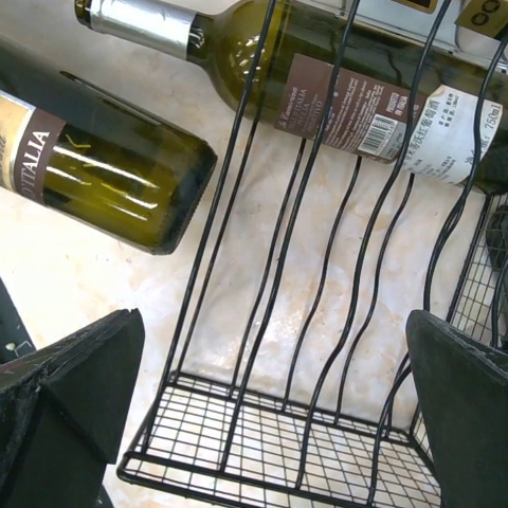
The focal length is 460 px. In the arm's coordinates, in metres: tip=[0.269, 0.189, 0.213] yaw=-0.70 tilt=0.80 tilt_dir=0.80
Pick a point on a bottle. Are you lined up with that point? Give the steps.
Bottle: pixel (112, 166)
Spot straight below the gripper: (255, 264)
Gap right in the image ≈ -0.074 m
Gap up in the image ≈ 0.059 m
Image right, in the arm's axes = (cos(yaw), sin(yaw)) = (cos(-0.70), sin(-0.70)) = (0.765, -0.644)
Image up, in the arm's axes = (-sin(yaw), cos(yaw)) = (0.644, 0.765)
Move = gap right × image right + gap up × image up = -0.074 × (0.765, -0.644) + 0.059 × (0.644, 0.765) = (-0.019, 0.093) m
Target = tip + move = (0.269, 0.189) + (-0.019, 0.093) = (0.250, 0.282) m
Length of the move = √((-0.019)² + 0.093²) = 0.095 m
Lined up (within 0.02 m)? 0.095 ≥ 0.02, so no
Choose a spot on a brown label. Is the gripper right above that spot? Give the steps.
Brown label: pixel (367, 113)
Spot straight below the gripper: (255, 264)
Gap right in the image ≈ 0.062 m
Gap up in the image ≈ 0.094 m
Image right, in the arm's axes = (cos(yaw), sin(yaw)) = (cos(-0.70), sin(-0.70)) = (0.765, -0.644)
Image up, in the arm's axes = (-sin(yaw), cos(yaw)) = (0.644, 0.765)
Move = gap right × image right + gap up × image up = 0.062 × (0.765, -0.644) + 0.094 × (0.644, 0.765) = (0.108, 0.032) m
Target = tip + move = (0.269, 0.189) + (0.108, 0.032) = (0.377, 0.221) m
Length of the move = √(0.108² + 0.032²) = 0.113 m
Lined up (within 0.02 m)? 0.113 ≥ 0.02, so no
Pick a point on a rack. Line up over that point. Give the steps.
Rack: pixel (250, 441)
Spot straight below the gripper: (255, 264)
Gap right in the image ≈ -0.004 m
Gap up in the image ≈ -0.143 m
Image right, in the arm's axes = (cos(yaw), sin(yaw)) = (cos(-0.70), sin(-0.70)) = (0.765, -0.644)
Image up, in the arm's axes = (-sin(yaw), cos(yaw)) = (0.644, 0.765)
Move = gap right × image right + gap up × image up = -0.004 × (0.765, -0.644) + (-0.143) × (0.644, 0.765) = (-0.095, -0.107) m
Target = tip + move = (0.269, 0.189) + (-0.095, -0.107) = (0.174, 0.082) m
Length of the move = √((-0.095)² + (-0.107)²) = 0.143 m
Lined up before moving (within 0.02 m)? 0.143 ≥ 0.02, so no
